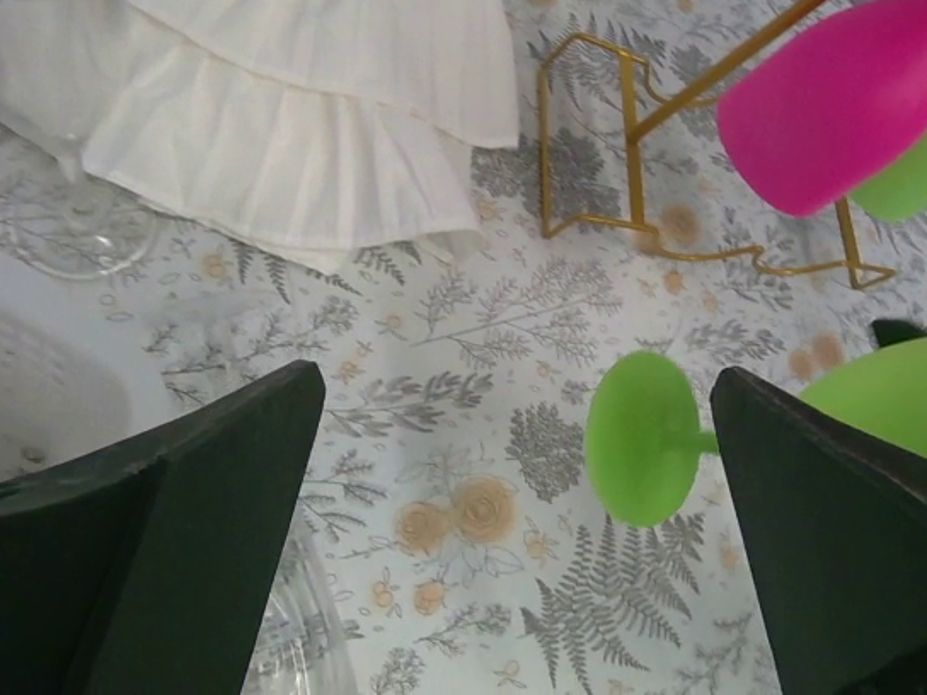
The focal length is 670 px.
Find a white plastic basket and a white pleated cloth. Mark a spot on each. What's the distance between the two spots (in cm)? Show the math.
White plastic basket: pixel (65, 387), depth ≈ 26.4 cm
White pleated cloth: pixel (322, 72), depth ≈ 39.1 cm
Offset across the image ≈ 18.2 cm
Depth offset = 39.1 - 26.4 = 12.7 cm
Straight-line distance = sqrt(offset across the image^2 + depth offset^2) = sqrt(18.2^2 + 12.7^2) = 22.2 cm
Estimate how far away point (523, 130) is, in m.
0.510
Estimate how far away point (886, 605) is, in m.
0.077
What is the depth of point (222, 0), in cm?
38.2
